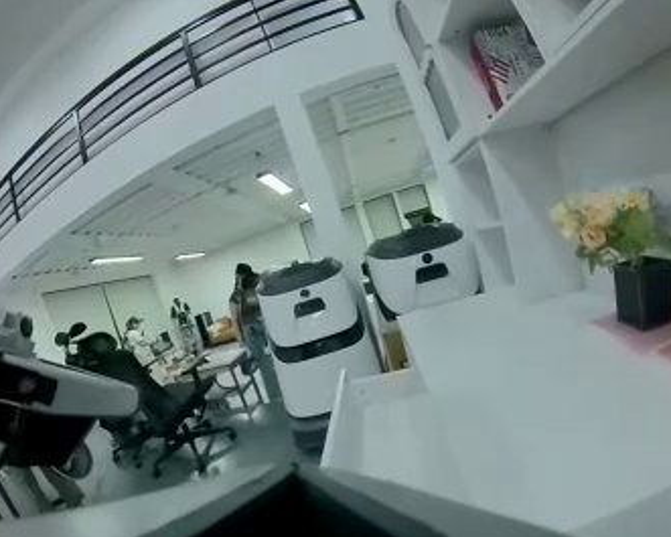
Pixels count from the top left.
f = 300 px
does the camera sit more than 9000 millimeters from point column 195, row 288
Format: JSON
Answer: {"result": false}
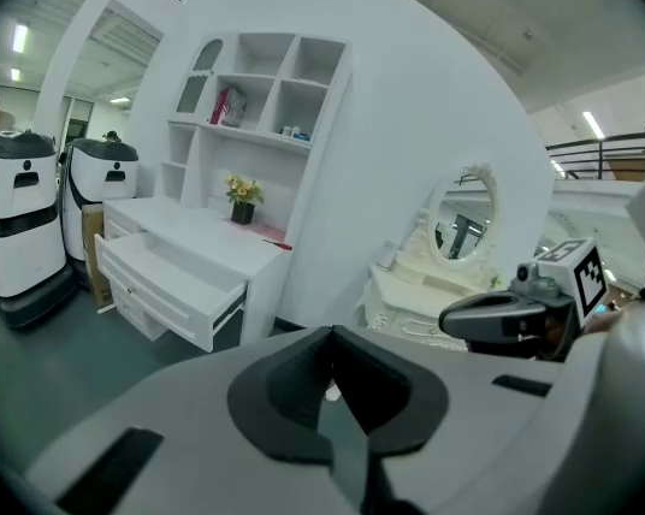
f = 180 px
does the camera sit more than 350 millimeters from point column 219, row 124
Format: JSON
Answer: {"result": true}
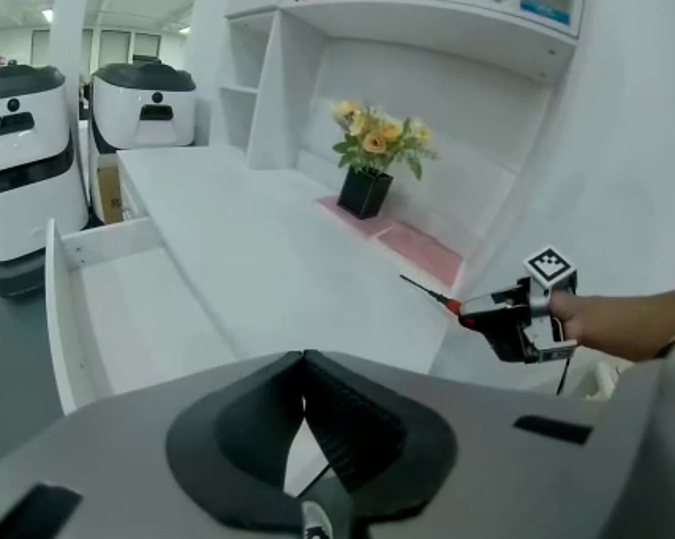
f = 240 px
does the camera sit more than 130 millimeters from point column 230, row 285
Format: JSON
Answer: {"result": true}
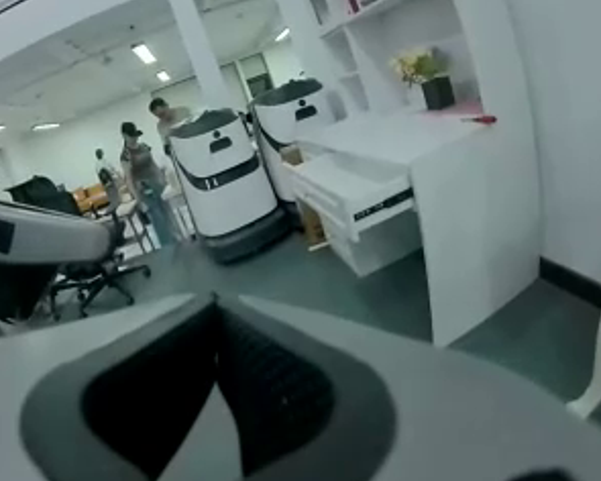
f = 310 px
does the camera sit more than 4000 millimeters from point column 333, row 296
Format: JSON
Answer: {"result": false}
